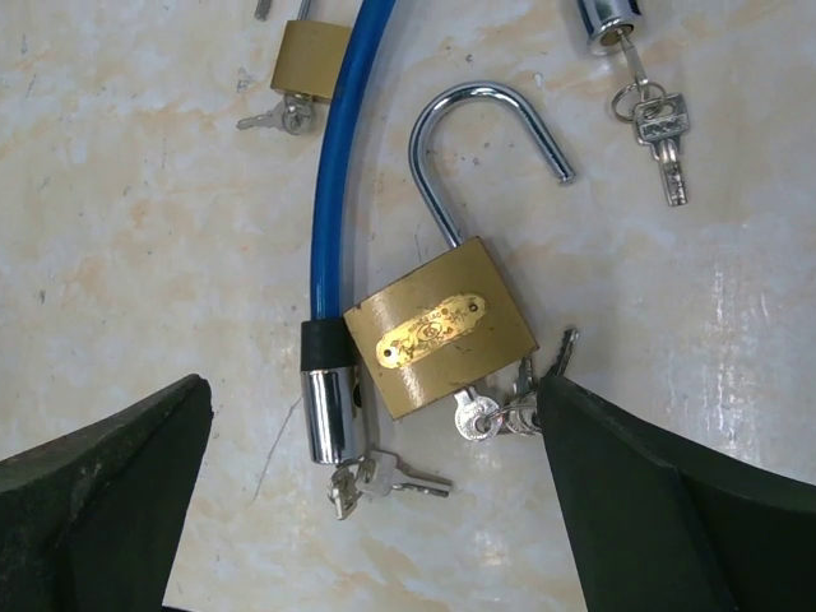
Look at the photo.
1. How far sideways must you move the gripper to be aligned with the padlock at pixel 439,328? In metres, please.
Right by 0.022 metres.
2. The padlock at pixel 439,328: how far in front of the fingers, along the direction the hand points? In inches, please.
2.1 inches.
